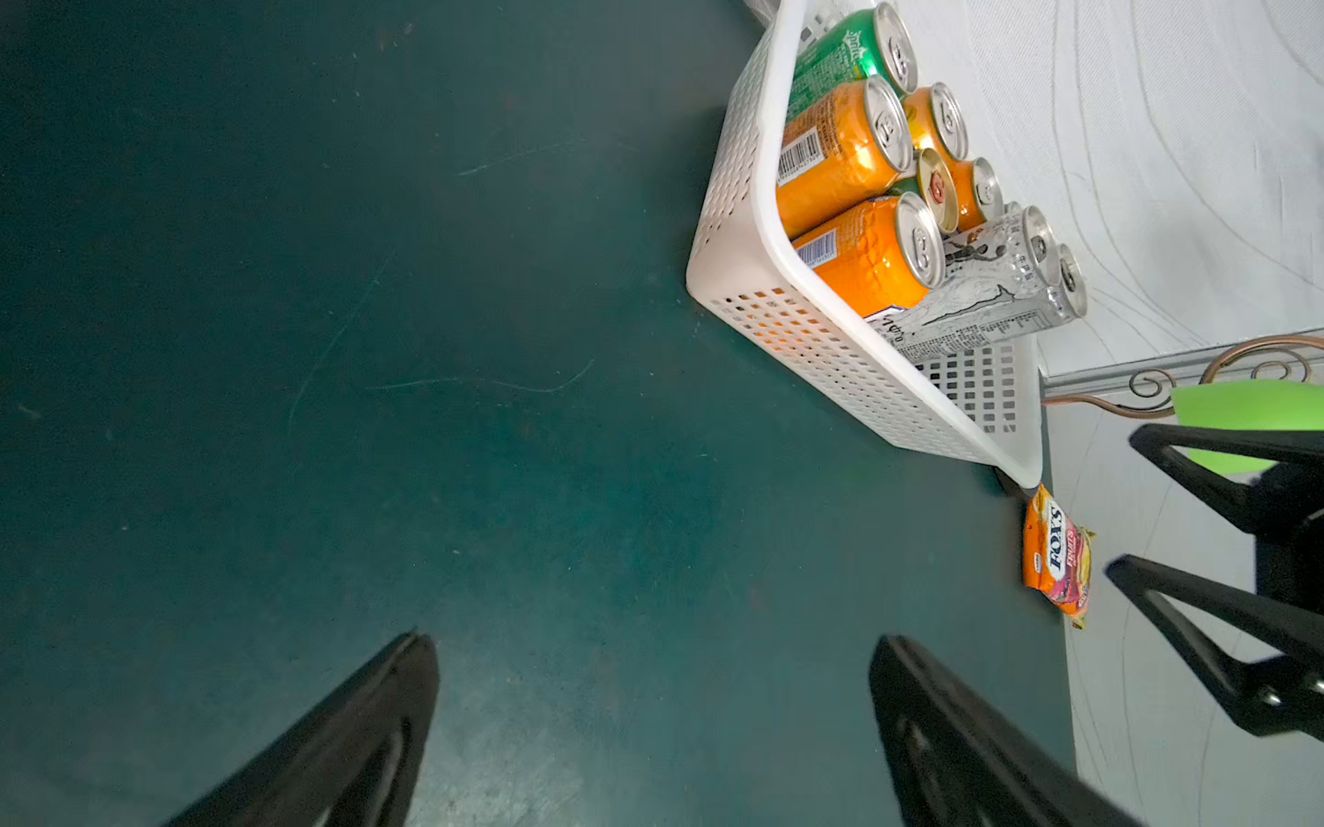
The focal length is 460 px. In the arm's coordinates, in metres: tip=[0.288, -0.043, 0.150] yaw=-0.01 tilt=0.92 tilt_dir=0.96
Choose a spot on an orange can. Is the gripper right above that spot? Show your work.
Orange can: pixel (848, 153)
Going straight down, the gripper lands at: (465, 589)
Error right in the image ~ 0.158 m
Error up in the image ~ 0.215 m
Image right, in the arm's axes = (cos(yaw), sin(yaw)) = (cos(-0.01), sin(-0.01)) = (1.000, -0.010)
Image up, in the arm's axes = (-sin(yaw), cos(yaw)) = (0.010, 1.000)
Move = error right * image right + error up * image up = 0.158 * (1.000, -0.010) + 0.215 * (0.010, 1.000) = (0.160, 0.213) m
Target = tip + move = (0.288, -0.043) + (0.160, 0.213) = (0.448, 0.170) m
Length of the move = sqrt(0.160**2 + 0.213**2) = 0.266 m
Lined up (within 0.02 m)? 0.266 >= 0.02, so no
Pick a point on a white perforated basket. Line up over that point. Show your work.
White perforated basket: pixel (885, 389)
Going straight down, the gripper lands at: (465, 589)
Error right in the image ~ 0.246 m
Error up in the image ~ 0.109 m
Image right, in the arm's axes = (cos(yaw), sin(yaw)) = (cos(-0.01), sin(-0.01)) = (1.000, -0.010)
Image up, in the arm's axes = (-sin(yaw), cos(yaw)) = (0.010, 1.000)
Move = error right * image right + error up * image up = 0.246 * (1.000, -0.010) + 0.109 * (0.010, 1.000) = (0.247, 0.107) m
Target = tip + move = (0.288, -0.043) + (0.247, 0.107) = (0.535, 0.064) m
Length of the move = sqrt(0.247**2 + 0.107**2) = 0.269 m
Lined up already (within 0.02 m)? 0.269 >= 0.02, so no
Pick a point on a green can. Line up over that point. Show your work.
Green can: pixel (866, 47)
Going straight down, the gripper lands at: (465, 589)
Error right in the image ~ 0.174 m
Error up in the image ~ 0.287 m
Image right, in the arm's axes = (cos(yaw), sin(yaw)) = (cos(-0.01), sin(-0.01)) = (1.000, -0.010)
Image up, in the arm's axes = (-sin(yaw), cos(yaw)) = (0.010, 1.000)
Move = error right * image right + error up * image up = 0.174 * (1.000, -0.010) + 0.287 * (0.010, 1.000) = (0.177, 0.285) m
Target = tip + move = (0.288, -0.043) + (0.177, 0.285) = (0.465, 0.242) m
Length of the move = sqrt(0.177**2 + 0.285**2) = 0.335 m
Lined up already (within 0.02 m)? 0.335 >= 0.02, so no
